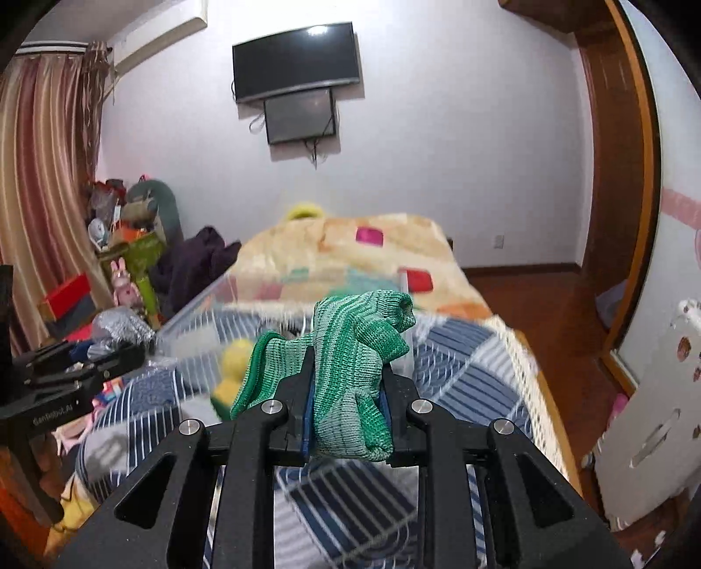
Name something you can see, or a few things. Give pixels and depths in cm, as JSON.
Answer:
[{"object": "green knit cloth", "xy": [355, 363], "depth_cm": 9.4}]

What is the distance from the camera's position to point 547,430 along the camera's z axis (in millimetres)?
174

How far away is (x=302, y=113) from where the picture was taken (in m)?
1.25

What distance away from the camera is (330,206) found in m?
1.58

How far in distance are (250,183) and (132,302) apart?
0.99 meters

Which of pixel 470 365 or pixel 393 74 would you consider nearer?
pixel 470 365

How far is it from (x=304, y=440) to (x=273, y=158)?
1656mm

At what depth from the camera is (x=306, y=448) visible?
6.5 centimetres

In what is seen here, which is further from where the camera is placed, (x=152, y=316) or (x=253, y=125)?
(x=253, y=125)

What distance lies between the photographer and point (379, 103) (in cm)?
126.6

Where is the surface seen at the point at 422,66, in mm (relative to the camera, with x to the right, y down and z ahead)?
(463, -1309, 1122)

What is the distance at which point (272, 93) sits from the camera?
1196mm

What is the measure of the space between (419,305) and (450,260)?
294 mm

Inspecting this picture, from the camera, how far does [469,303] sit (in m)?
0.52

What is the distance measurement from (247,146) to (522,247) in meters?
1.97

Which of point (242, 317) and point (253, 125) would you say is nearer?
point (242, 317)

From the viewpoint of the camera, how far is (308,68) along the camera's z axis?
3.670 ft

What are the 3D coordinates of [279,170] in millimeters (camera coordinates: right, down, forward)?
(-379, -722, 1478)
